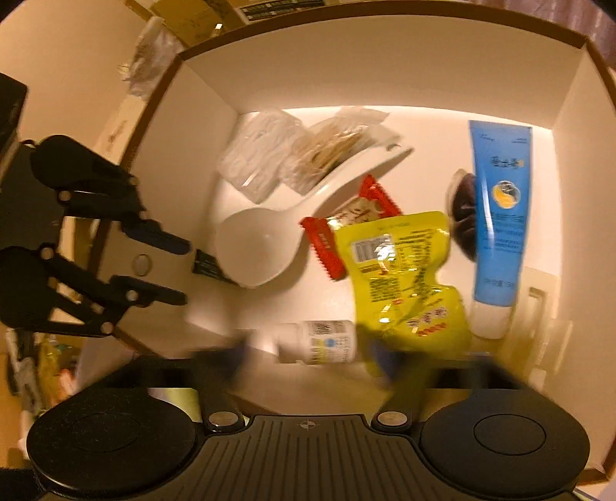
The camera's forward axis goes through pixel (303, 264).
<question>Please provide the camera-relative position of the blue tube as an (x, y, z) triple in inches, using the convention x right, y down, z forward.</question>
<answer>(4.9, -2.9, 5.5)</answer>
<question>Relative to the camera, what is the 3D location of the small bottle? Give three values in inches along the axes x right, y down, z forward.</question>
<answer>(0.4, 1.5, 5.4)</answer>
